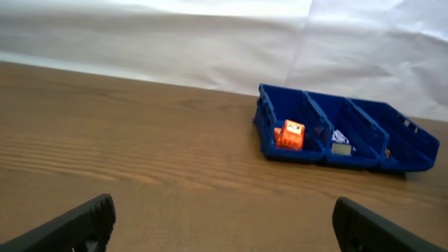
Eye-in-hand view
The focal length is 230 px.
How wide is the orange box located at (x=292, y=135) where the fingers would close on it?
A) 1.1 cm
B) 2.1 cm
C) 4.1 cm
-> C)
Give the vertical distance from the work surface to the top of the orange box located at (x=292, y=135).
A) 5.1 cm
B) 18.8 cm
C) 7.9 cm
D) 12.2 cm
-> A)
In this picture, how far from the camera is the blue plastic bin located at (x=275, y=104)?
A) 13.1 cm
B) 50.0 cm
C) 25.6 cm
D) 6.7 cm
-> B)
